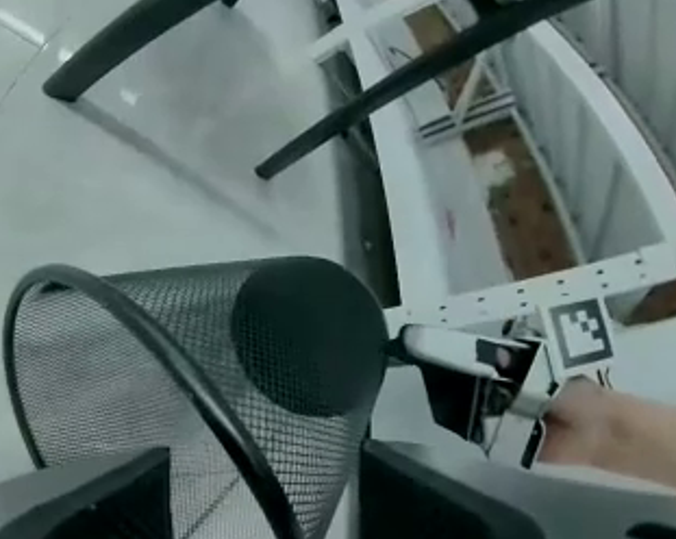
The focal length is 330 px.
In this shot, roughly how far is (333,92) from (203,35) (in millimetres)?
651

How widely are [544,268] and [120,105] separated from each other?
1231 millimetres

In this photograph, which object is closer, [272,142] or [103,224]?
[103,224]

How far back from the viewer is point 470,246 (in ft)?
3.87

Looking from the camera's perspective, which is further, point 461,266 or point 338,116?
point 461,266

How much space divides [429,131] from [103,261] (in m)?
1.40

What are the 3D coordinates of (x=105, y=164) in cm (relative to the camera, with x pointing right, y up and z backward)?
(-23.7, 11.7, -28.3)

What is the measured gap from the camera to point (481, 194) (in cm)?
125.1

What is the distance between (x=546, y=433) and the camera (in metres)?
0.25

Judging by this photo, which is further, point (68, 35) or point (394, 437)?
point (394, 437)

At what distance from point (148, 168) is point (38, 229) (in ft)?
0.51

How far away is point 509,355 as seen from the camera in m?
0.27

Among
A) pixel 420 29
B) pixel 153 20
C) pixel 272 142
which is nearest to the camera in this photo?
pixel 153 20

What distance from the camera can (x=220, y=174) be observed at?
451mm

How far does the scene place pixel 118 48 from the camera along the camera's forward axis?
8.80 inches

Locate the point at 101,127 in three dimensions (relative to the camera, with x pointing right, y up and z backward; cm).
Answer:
(-24.9, 16.3, -28.6)

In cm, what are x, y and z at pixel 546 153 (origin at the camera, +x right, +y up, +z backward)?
(74.8, 41.4, -109.0)

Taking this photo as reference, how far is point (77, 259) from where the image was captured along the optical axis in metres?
0.23

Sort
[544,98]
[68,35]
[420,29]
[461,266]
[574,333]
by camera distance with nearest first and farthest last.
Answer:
[68,35]
[574,333]
[544,98]
[461,266]
[420,29]

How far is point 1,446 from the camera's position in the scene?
0.14 metres

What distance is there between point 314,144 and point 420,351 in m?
0.34

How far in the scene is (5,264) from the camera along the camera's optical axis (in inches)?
6.93

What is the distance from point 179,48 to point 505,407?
642mm
